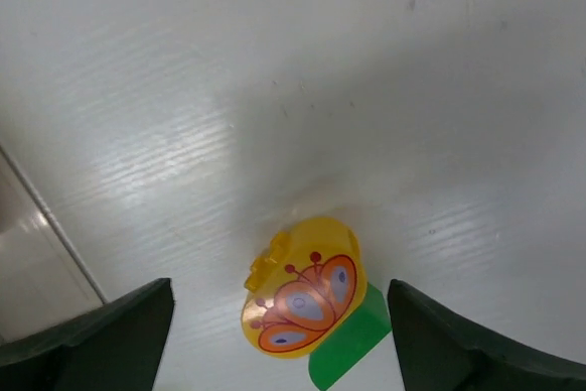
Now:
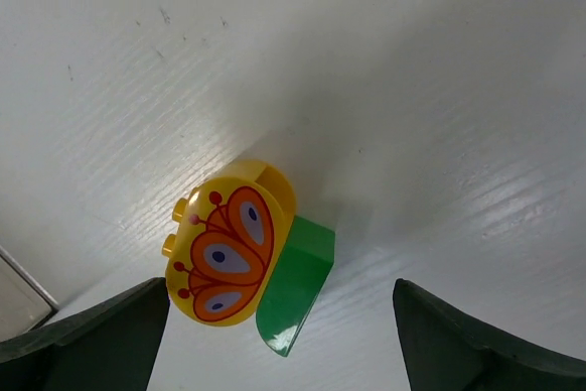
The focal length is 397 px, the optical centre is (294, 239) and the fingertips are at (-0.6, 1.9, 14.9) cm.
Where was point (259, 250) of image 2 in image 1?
[336, 306]
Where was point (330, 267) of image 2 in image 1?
[388, 332]
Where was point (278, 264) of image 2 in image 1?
[346, 320]
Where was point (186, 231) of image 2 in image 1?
[278, 276]
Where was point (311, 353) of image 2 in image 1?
[344, 390]
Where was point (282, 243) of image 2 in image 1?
[357, 305]
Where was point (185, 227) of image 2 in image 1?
[279, 273]
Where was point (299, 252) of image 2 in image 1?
[367, 315]
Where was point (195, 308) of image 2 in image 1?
[260, 338]
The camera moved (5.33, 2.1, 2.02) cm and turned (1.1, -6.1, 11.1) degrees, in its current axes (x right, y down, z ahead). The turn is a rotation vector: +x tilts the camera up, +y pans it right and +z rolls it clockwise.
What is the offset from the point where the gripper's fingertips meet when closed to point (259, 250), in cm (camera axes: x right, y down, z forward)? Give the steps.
In image 1: (336, 306)
Lens distortion: small
Corrected for the turn = (336, 306) rotated by (-1.1, 6.1, -11.1) degrees = (393, 301)
Disparity in x = 393 - 259 = 134 px
Pixels from centre = 393 - 294 = 99 px
Depth = (focal length · move right - pixels from centre · move ahead) / disparity = (397 · 5.33 - 99 · 2.02) / 134 = (2116.01 - 199.98) / 134 = 1916.03 / 134 = 14.3 cm
Right of the camera = (x - centre x) · depth / focal length = (259 - 294) · 14.3 / 397 = -1.3 cm
Down from the camera = (y - centre y) · depth / focal length = (250 - 239) · 14.3 / 397 = 0.4 cm
Offset = (right, down, depth) - fingertips = (-1.3, 0.4, 14.3) - (-0.6, 1.9, 14.9) = (-0.7, -1.5, -0.6) cm
Between the fingers? maybe
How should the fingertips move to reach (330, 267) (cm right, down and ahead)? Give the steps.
In image 1: (388, 332)
Lens distortion: small
Corrected for the turn = (388, 332) rotated by (-1.1, 6.1, -11.1) degrees = (452, 319)
Disparity in x = 452 - 330 = 122 px
Pixels from centre = 452 - 294 = 158 px
Depth = (focal length · move right - pixels from centre · move ahead) / disparity = (397 · 5.33 - 158 · 2.02) / 122 = (2116.01 - 319.16) / 122 = 1796.85 / 122 = 14.7 cm
Right of the camera = (x - centre x) · depth / focal length = (330 - 294) · 14.7 / 397 = 1.3 cm
Down from the camera = (y - centre y) · depth / focal length = (267 - 239) · 14.7 / 397 = 1.0 cm
Offset = (right, down, depth) - fingertips = (1.3, 1.0, 14.7) - (-0.6, 1.9, 14.9) = (1.9, -0.9, -0.2) cm
Between the fingers? maybe
